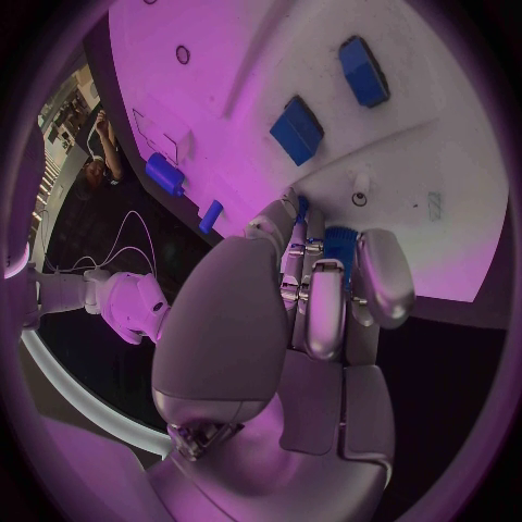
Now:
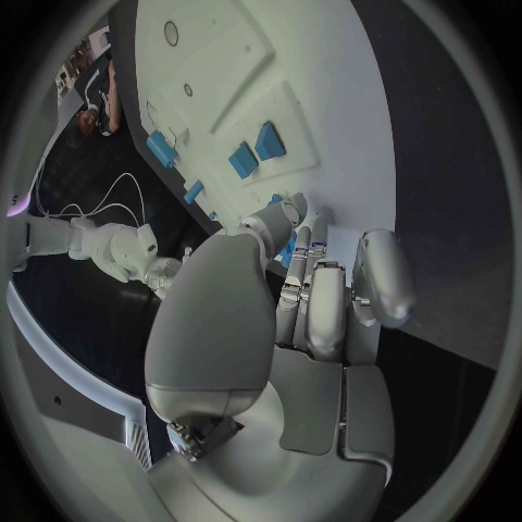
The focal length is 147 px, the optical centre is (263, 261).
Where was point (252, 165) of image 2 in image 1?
[312, 139]
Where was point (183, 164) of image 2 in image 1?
[193, 188]
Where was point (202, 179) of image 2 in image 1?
[220, 198]
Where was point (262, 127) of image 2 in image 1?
[332, 57]
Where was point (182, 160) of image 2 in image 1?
[191, 182]
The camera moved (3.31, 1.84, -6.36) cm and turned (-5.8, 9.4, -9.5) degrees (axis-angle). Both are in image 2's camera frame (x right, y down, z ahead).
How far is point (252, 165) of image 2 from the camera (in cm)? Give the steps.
Match in image 1: (312, 139)
Lens distortion: too large to triangulate
Depth by eye ≈ 12.5 cm
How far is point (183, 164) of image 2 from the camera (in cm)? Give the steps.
Match in image 1: (193, 188)
Lens distortion: too large to triangulate
Depth by eye ≈ 24.8 cm
